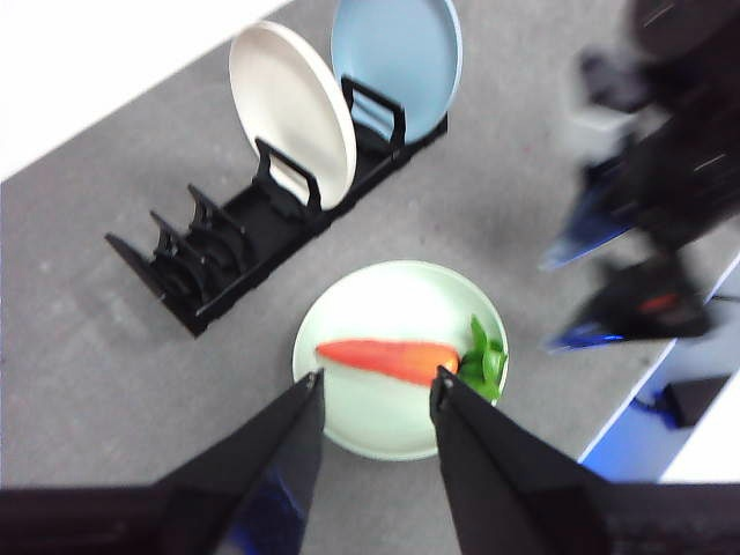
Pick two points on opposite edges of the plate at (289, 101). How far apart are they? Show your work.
Actual size ~ 19.5 cm
Edges: (250, 26), (338, 202)
Apparent size = sqrt((338 - 250)**2 + (202 - 26)**2) = 197 px
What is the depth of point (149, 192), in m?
0.69
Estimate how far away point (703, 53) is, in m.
0.25
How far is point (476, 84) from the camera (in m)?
0.72
